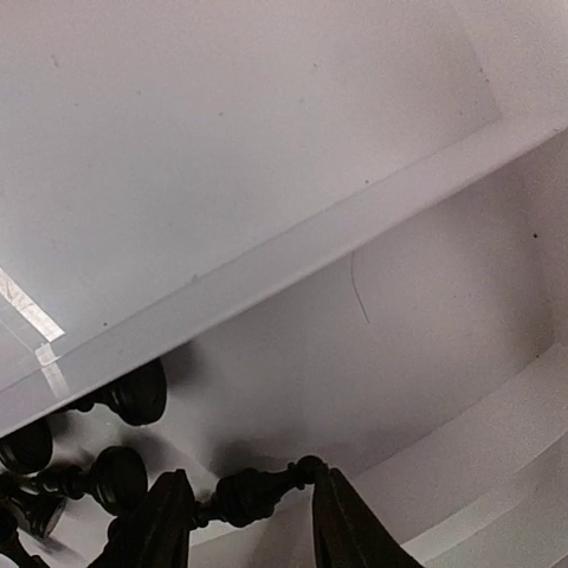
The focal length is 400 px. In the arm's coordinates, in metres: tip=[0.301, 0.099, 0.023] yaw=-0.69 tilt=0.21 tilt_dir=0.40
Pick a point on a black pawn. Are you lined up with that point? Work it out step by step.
Black pawn: at (42, 509)
Where the gripper would land: (247, 472)
Gap right in the picture: about -0.062 m
Gap up in the picture: about -0.015 m
Picture right, in the arm's axes = (cos(yaw), sin(yaw)) = (cos(-0.69), sin(-0.69)) = (0.771, -0.637)
Picture up, in the arm's axes = (-sin(yaw), cos(yaw)) = (0.637, 0.771)
Move = gap right * picture right + gap up * picture up = -0.062 * (0.771, -0.637) + (-0.015) * (0.637, 0.771) = (-0.057, 0.028) m
New position = tip + move = (0.301, 0.099) + (-0.057, 0.028) = (0.244, 0.127) m
Distance to move = sqrt((-0.057)^2 + 0.028^2) = 0.064 m
Lined up (within 0.02 m)? 0.064 >= 0.02, so no
